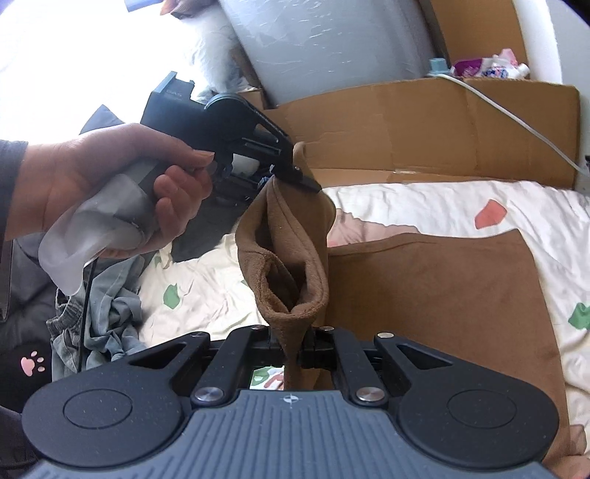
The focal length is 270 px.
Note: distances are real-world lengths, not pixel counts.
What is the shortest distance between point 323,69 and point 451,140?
357 mm

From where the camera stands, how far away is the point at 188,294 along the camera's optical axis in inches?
21.67

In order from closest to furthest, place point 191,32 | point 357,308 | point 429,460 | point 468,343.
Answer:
1. point 429,460
2. point 468,343
3. point 357,308
4. point 191,32

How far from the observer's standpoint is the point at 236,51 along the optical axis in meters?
0.662

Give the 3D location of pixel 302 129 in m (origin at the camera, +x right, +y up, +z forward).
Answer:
(0.020, 0.346, 0.728)

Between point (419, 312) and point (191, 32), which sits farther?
point (191, 32)

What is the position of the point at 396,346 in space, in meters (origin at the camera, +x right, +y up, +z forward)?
(0.032, -0.030, 0.080)

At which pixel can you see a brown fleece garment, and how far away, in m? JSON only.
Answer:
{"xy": [424, 294], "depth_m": 0.329}

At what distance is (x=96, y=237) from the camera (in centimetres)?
14.6

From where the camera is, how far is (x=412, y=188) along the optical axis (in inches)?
20.76

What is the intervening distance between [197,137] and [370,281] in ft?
0.958

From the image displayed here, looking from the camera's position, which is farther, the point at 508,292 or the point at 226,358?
the point at 508,292

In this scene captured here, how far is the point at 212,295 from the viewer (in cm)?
53.2

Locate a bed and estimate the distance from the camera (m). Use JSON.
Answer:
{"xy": [460, 206], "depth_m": 0.433}

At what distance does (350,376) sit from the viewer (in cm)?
6.4

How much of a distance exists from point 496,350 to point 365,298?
19.1 cm

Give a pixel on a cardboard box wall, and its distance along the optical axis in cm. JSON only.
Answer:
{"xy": [424, 125], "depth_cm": 49.3}

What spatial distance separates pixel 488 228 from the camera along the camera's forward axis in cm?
36.8

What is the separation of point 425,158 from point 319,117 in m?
0.294

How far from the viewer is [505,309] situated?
0.255 m
